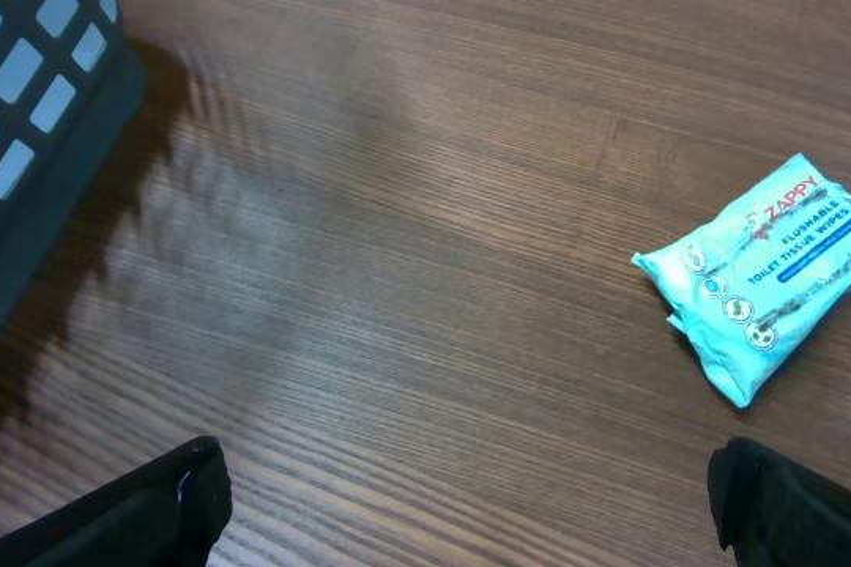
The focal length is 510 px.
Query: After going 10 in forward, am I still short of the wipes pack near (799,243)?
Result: No
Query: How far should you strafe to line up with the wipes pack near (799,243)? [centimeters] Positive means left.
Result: -15.4
